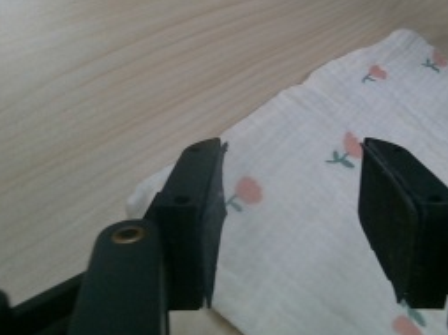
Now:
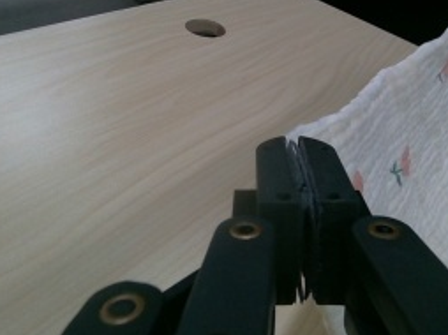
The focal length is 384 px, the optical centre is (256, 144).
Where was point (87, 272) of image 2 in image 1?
[46, 142]
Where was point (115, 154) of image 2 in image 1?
[91, 15]
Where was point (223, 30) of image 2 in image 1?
out of view
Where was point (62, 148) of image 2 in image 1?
[26, 0]
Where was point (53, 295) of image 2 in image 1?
[3, 162]
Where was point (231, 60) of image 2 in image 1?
out of view
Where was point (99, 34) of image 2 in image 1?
out of view
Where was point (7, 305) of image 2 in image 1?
out of view
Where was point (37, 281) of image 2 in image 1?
out of view
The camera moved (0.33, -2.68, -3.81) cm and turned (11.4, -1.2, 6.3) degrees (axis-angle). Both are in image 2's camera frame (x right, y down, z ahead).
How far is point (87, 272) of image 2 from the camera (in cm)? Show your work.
Match in image 1: (46, 142)
Lens distortion: small
Corrected for the turn = (46, 142) rotated by (-11.4, 1.2, -6.3) degrees = (57, 242)
Disparity in x = 57 - 87 = -30 px
Pixels from centre = 57 - 256 = -199 px
Depth = (focal length × move right - pixels from centre × move ahead) / disparity = (384 × 0.33 - (-199) × (-3.81)) / (-30) = (126.72 - 758.19) / (-30) = -631.47 / (-30) = 21.0 cm
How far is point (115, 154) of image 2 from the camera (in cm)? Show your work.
Match in image 1: (91, 15)
Lens distortion: small
Corrected for the turn = (91, 15) rotated by (-11.4, 1.2, -6.3) degrees = (98, 114)
Disparity in y = 114 - 154 = -40 px
Pixels from centre = 114 - 144 = -30 px
Depth = (focal length × move down - pixels from centre × move ahead) / disparity = (384 × (-2.68) - (-30) × (-3.81)) / (-40) = (-1029.12 - 114.3) / (-40) = -1143.42 / (-40) = 28.6 cm
